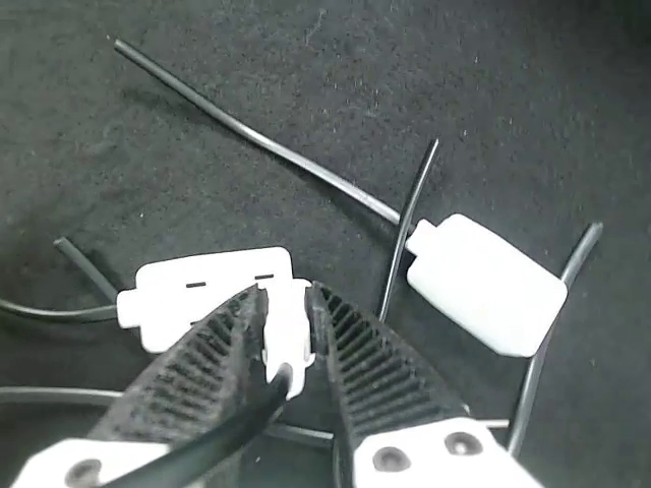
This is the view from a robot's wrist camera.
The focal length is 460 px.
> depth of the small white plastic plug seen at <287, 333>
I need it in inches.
I'd estimate 4.7 inches.
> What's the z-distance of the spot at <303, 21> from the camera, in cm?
Maybe 19.6 centimetres.
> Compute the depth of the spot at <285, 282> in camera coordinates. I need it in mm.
Close to 138 millimetres.
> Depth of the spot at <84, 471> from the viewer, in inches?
The depth is 2.8 inches.
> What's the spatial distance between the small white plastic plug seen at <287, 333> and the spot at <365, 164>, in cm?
Roughly 8.9 centimetres in a straight line.
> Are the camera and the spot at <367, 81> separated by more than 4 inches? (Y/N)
Y
